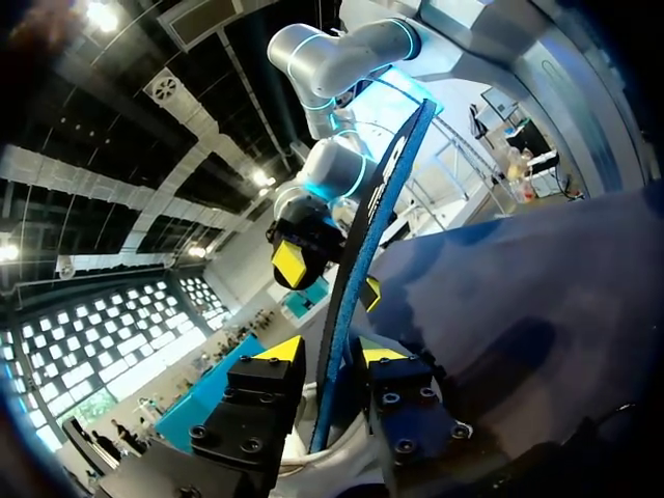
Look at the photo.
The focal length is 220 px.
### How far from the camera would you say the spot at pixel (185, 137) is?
354 cm

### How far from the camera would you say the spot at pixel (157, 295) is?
590 cm

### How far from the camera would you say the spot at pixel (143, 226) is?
412 cm

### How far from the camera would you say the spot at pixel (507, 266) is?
21 cm

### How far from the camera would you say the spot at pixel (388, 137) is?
166 cm

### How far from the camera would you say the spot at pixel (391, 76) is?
151 cm

